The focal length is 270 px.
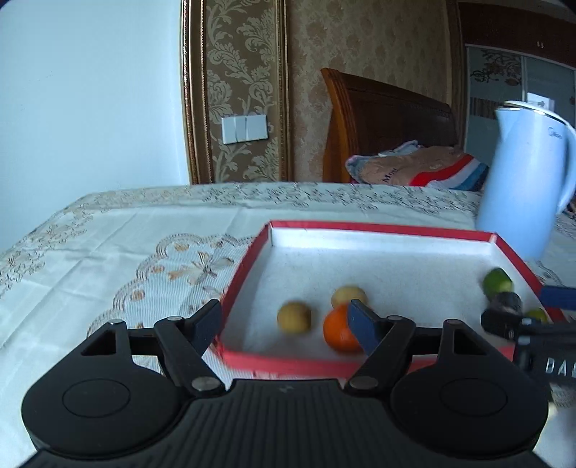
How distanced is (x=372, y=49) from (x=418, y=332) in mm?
1628

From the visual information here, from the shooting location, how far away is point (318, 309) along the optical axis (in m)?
0.240

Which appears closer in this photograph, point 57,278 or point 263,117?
point 57,278

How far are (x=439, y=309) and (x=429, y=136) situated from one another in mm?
1895

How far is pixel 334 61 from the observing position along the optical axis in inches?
41.89

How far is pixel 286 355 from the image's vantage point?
195 mm

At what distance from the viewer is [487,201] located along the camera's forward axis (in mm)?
341

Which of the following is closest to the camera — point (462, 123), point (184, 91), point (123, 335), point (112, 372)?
point (112, 372)

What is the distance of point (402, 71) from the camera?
143.3cm

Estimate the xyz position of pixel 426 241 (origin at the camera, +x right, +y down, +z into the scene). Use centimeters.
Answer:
(17.7, 0.2, 30.7)

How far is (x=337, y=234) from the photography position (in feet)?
1.055

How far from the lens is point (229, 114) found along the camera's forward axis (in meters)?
0.816

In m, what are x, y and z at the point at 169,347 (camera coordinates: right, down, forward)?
(-0.036, 0.034, 0.074)

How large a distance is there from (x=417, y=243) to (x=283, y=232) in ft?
0.557

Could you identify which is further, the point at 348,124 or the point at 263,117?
the point at 348,124

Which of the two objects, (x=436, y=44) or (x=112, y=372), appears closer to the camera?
(x=112, y=372)

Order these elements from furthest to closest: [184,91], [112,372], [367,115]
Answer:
1. [367,115]
2. [184,91]
3. [112,372]

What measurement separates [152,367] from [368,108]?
4.413 ft

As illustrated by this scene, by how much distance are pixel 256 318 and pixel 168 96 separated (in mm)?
761

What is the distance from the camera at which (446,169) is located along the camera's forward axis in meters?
1.192

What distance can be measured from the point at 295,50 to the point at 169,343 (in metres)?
1.177

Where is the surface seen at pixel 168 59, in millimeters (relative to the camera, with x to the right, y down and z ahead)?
(-357, -550, 633)

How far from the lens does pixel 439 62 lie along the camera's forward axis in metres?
1.749
